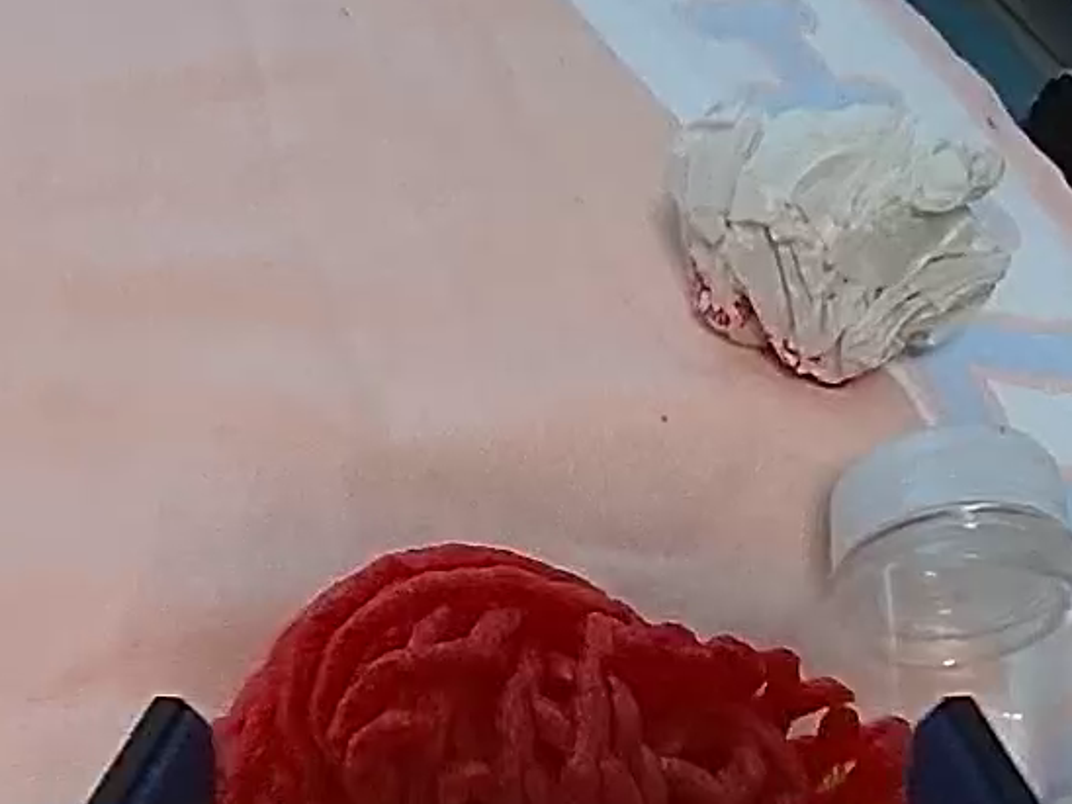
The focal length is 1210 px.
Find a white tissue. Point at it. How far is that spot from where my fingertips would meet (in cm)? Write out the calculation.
Where the fingertips would meet: pixel (551, 722), depth ≈ 13.1 cm
White tissue: pixel (834, 237), depth ≈ 20.3 cm
Ahead = object depth - fingertip depth = 20.3 - 13.1 = 7.2 cm
Right of the fingertips ≈ 4.9 cm
Down from the fingertips ≈ -6.4 cm
Total distance = sqrt(ahead^2 + right^2 + down^2) = sqrt(7.2^2 + 4.9^2 + (-6.4)^2) = 10.8 cm
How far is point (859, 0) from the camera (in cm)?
33.9
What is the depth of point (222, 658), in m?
0.17
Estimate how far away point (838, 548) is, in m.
0.18
